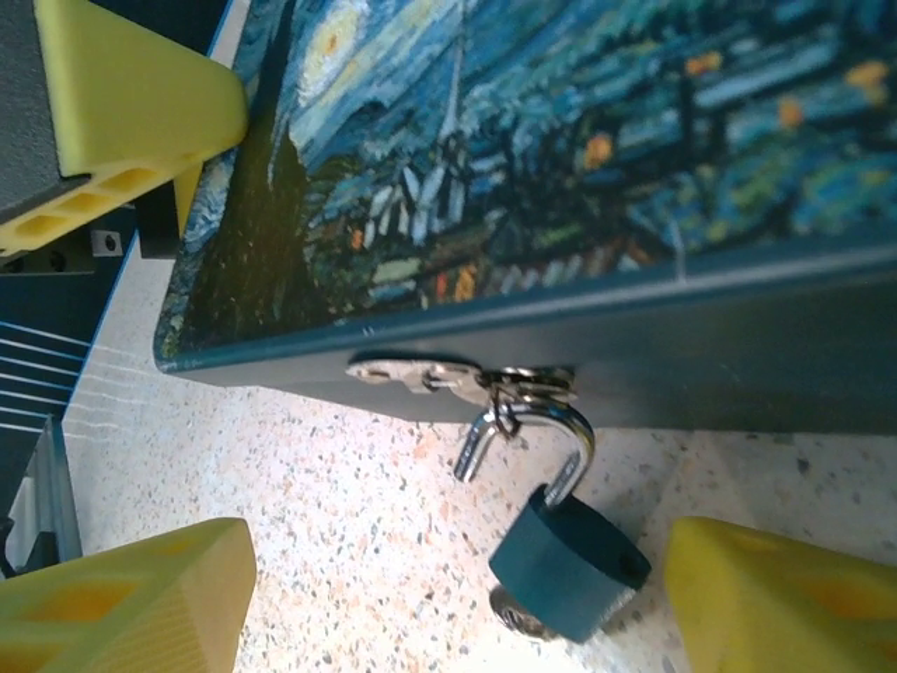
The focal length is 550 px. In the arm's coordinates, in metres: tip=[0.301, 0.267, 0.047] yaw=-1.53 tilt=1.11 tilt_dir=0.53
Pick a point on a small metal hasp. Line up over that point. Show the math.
Small metal hasp: at (415, 376)
Going straight down, the gripper lands at: (508, 550)
Offset right in the image ≈ 0.014 m (measured parallel to the ground, though from here the point appears left of the landing spot)
Offset up in the image ≈ 0.019 m
Image right, in the arm's axes = (cos(yaw), sin(yaw)) = (cos(-1.53), sin(-1.53)) = (0.041, -0.999)
Image up, in the arm's axes = (-sin(yaw), cos(yaw)) = (0.999, 0.041)
Move = offset right * image right + offset up * image up = 0.014 * (0.041, -0.999) + 0.019 * (0.999, 0.041) = (0.020, -0.013) m
New position = tip + move = (0.301, 0.267) + (0.020, -0.013) = (0.321, 0.254) m
Length of the move = sqrt(0.020^2 + (-0.013)^2) = 0.024 m
Lined up already (within 0.02 m)? 0.024 >= 0.02, so no
